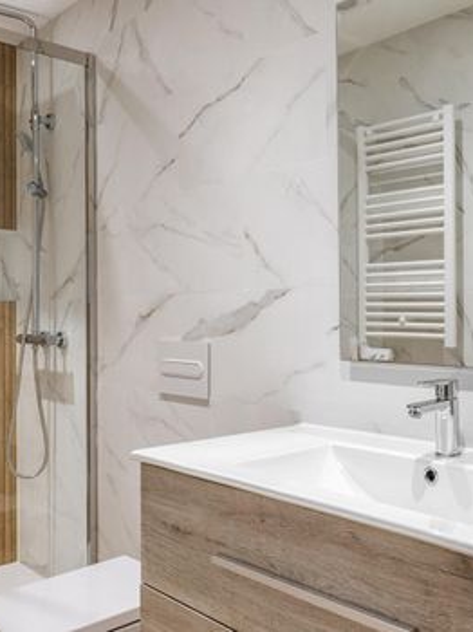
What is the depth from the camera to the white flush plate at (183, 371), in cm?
197.6
